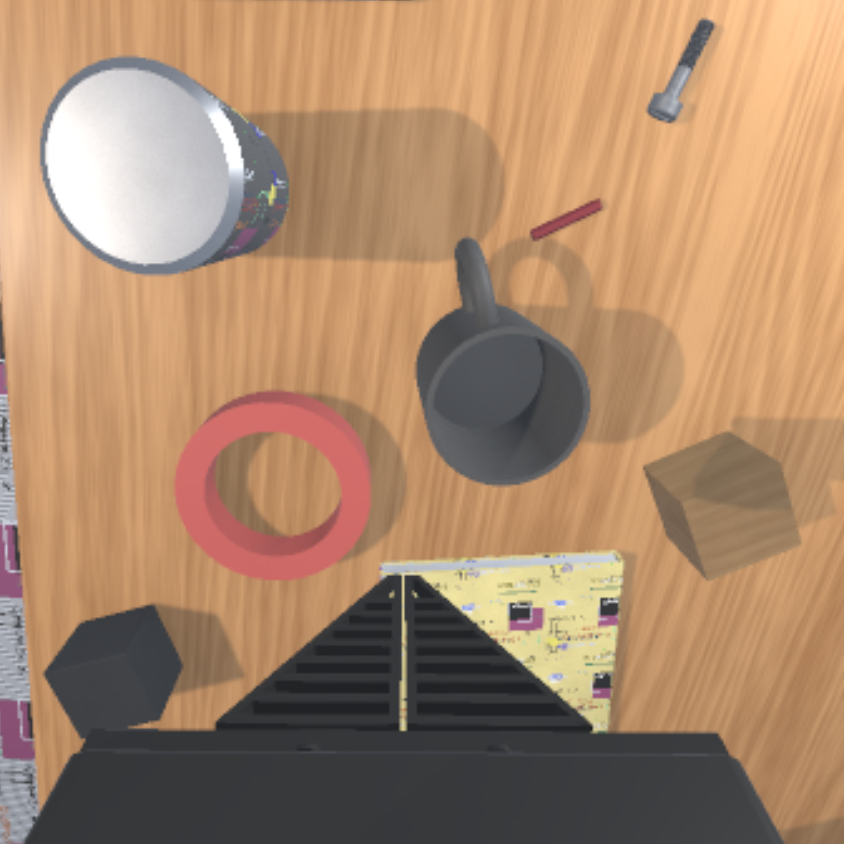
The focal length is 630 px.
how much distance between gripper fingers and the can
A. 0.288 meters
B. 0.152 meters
B.
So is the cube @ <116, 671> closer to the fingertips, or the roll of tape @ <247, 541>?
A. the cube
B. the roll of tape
B.
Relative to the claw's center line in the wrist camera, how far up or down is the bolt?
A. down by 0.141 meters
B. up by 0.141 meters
B.
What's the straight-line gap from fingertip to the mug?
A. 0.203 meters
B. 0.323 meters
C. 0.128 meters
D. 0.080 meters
A.
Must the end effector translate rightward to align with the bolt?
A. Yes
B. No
A.
